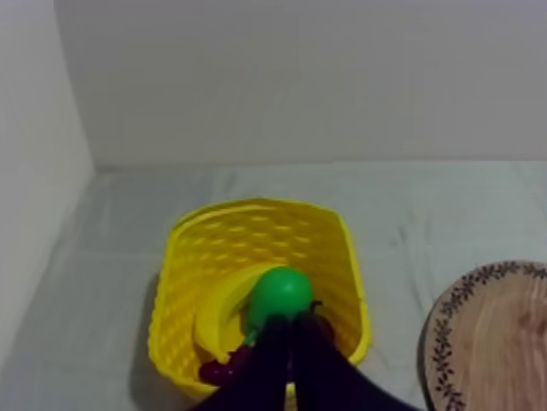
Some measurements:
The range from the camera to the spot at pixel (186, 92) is 65.8 cm.
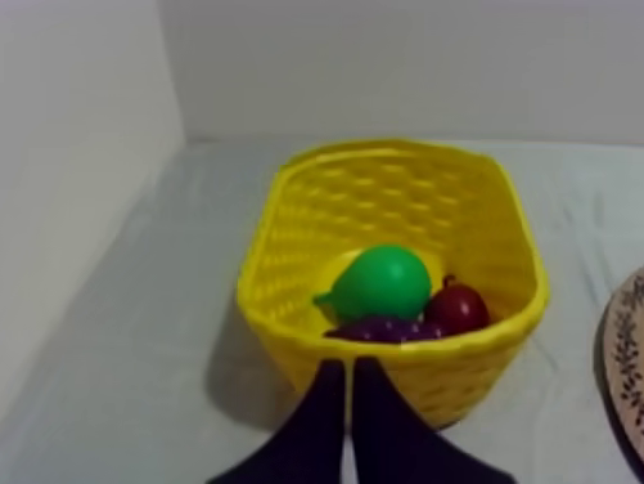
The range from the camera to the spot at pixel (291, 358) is 26.5 cm.
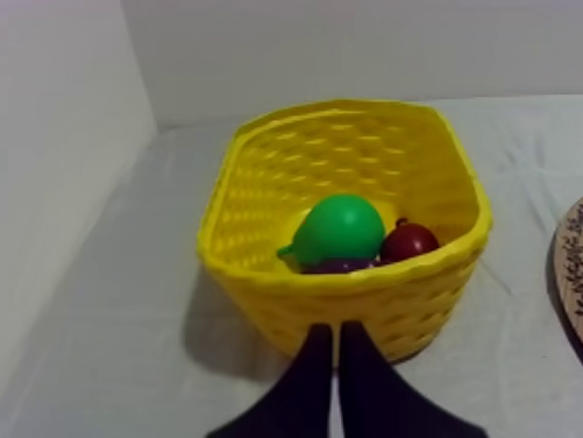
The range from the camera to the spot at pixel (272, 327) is 27.3 cm.
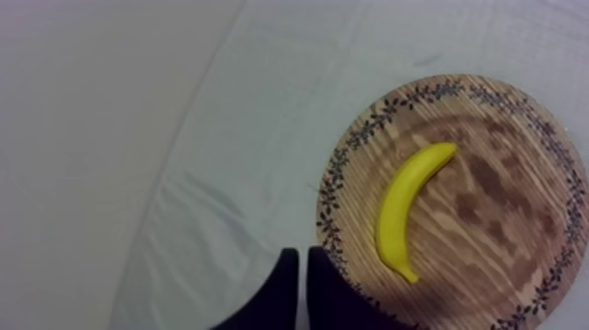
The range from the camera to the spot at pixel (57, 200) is 38.4 cm.
